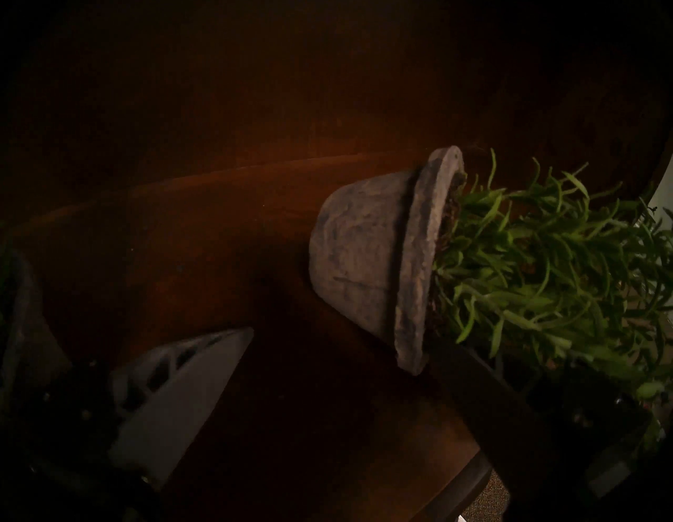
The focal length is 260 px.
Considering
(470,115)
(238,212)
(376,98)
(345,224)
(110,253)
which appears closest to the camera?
(345,224)

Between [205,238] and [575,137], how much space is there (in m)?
0.51

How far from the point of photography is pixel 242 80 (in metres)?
0.20

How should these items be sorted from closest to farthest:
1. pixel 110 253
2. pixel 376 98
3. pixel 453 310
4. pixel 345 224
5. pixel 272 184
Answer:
pixel 453 310, pixel 345 224, pixel 110 253, pixel 272 184, pixel 376 98

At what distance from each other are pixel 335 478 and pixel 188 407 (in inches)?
2.63

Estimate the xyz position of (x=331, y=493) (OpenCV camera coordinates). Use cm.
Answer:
(-0.1, 9.3, 8.8)

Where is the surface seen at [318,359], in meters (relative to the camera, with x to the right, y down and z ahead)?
(-0.008, 0.051, 0.128)

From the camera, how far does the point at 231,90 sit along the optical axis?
196 millimetres

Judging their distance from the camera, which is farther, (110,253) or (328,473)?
(110,253)

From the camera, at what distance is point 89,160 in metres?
0.16

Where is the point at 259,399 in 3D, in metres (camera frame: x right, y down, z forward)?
(-0.034, 0.063, 0.109)

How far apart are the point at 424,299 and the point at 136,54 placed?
238 mm

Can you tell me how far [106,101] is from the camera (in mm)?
146

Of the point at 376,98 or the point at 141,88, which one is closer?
the point at 141,88

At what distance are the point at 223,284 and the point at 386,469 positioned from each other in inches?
5.02

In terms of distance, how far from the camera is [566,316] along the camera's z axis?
0.234ft

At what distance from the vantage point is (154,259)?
15.3 cm

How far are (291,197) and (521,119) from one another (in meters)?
0.43

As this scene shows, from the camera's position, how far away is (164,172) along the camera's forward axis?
207mm

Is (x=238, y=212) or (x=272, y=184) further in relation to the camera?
(x=272, y=184)

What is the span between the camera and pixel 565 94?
30.1cm

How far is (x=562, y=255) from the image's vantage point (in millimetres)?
73
